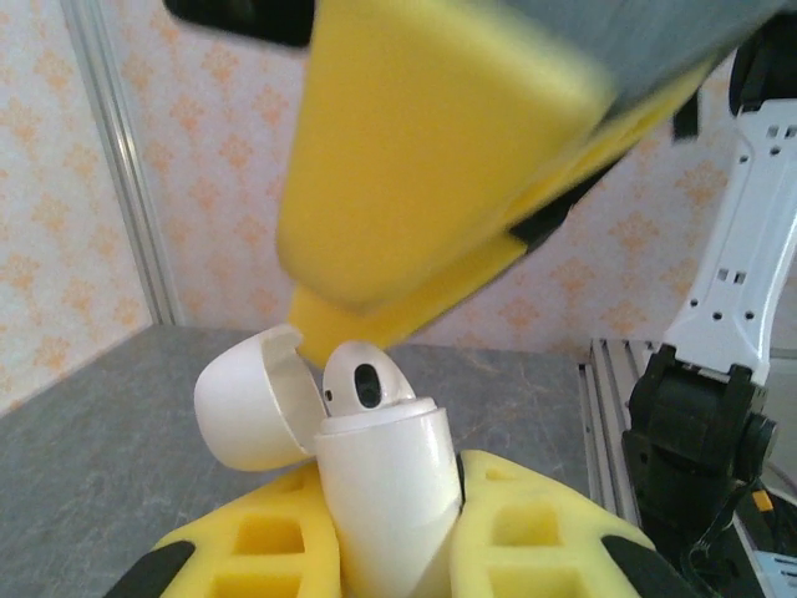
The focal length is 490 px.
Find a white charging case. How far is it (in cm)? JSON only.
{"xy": [389, 497], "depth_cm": 6.4}
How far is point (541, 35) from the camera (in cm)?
4.9
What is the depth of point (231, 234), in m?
0.806
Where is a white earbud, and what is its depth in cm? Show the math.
Position in the image: (363, 380)
Edge pixels: (322, 386), (397, 367)
Size in the image = √((397 - 322)² + (386 - 367)²) = 77 px
True size ≈ 1.2 cm
Depth = focal length × true size / size in the image = 490 × 1.2 / 77 = 7.6 cm
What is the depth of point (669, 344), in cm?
36.0
